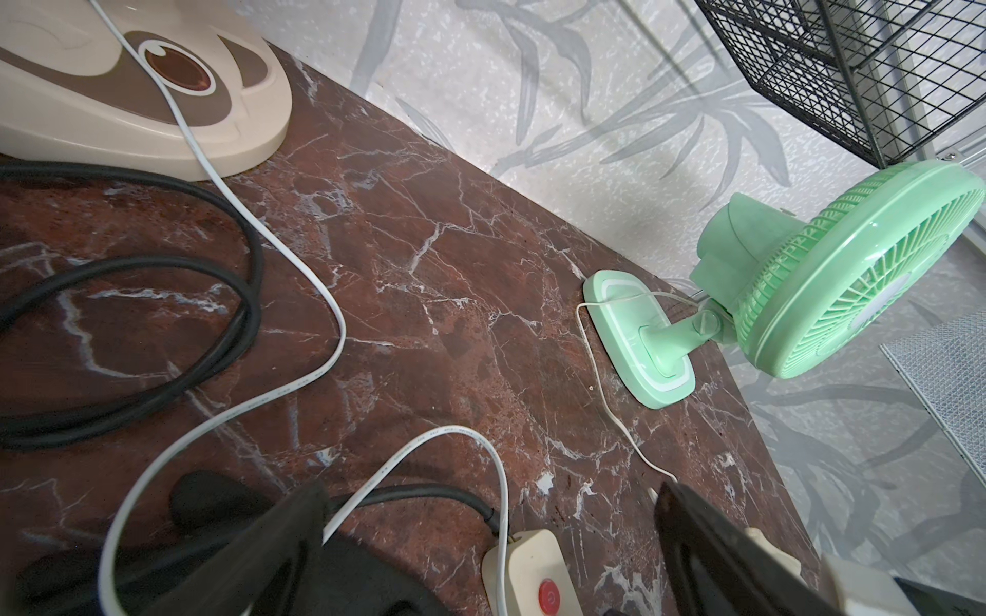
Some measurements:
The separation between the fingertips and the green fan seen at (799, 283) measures 0.330 metres.
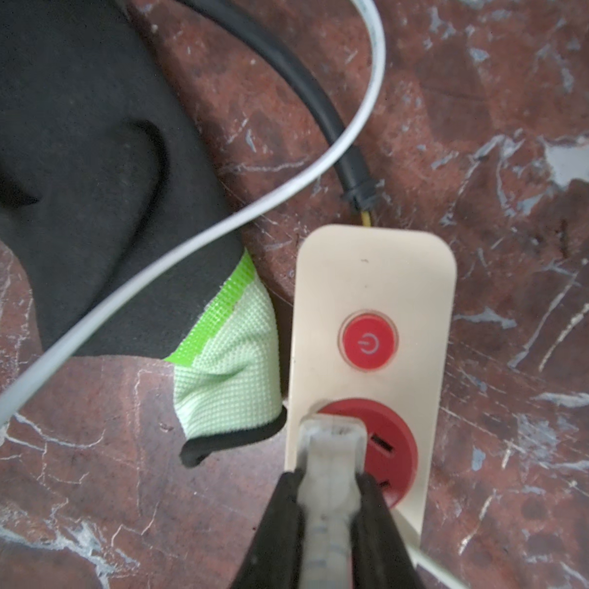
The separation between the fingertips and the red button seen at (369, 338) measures 0.041 metres.
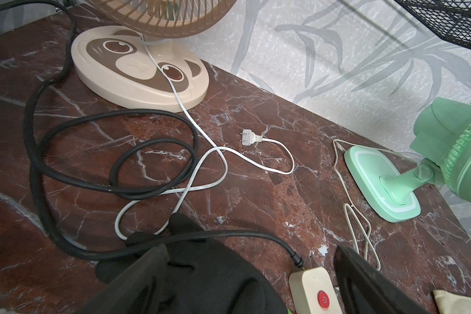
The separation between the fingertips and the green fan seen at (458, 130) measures 0.444 metres.
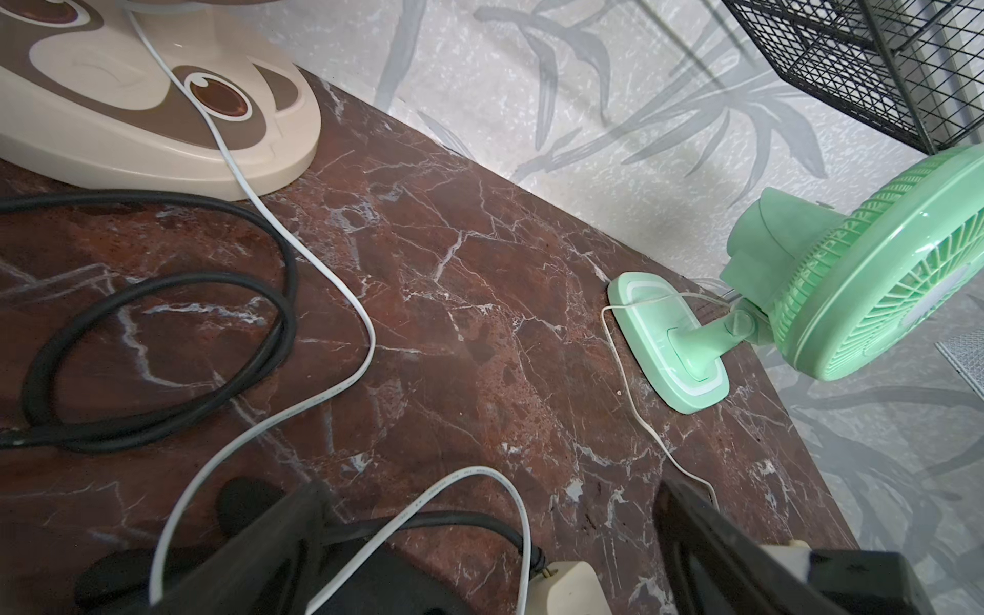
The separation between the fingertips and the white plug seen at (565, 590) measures 0.159 metres.
